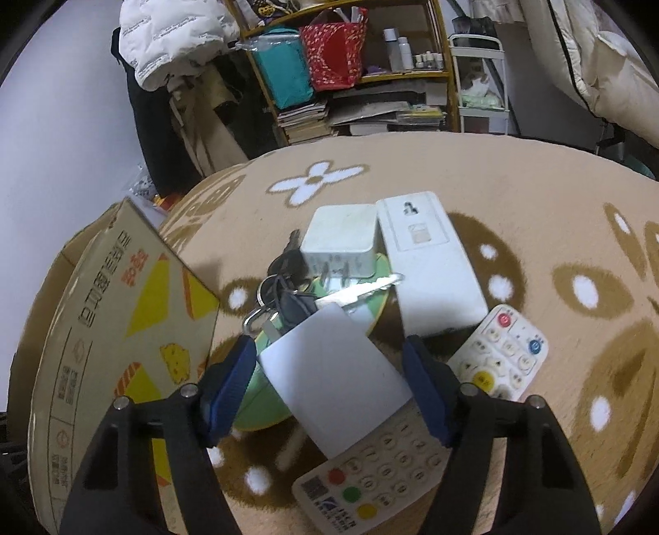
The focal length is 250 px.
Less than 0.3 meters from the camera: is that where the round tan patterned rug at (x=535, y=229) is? Yes
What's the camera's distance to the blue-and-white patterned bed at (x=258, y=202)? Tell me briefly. The camera can't see the blue-and-white patterned bed from here.
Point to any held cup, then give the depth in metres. I'd need a view that shows the held cup, and this one doesn't.
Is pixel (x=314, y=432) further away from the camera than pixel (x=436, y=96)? No
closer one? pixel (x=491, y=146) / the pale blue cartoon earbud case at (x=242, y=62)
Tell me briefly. I don't see any pale blue cartoon earbud case in this image.
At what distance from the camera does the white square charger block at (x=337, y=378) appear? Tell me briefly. About 0.105 meters.
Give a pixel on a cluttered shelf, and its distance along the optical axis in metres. (x=351, y=73), 0.626 meters
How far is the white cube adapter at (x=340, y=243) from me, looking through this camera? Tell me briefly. It's roughly 0.153 meters from the lens.
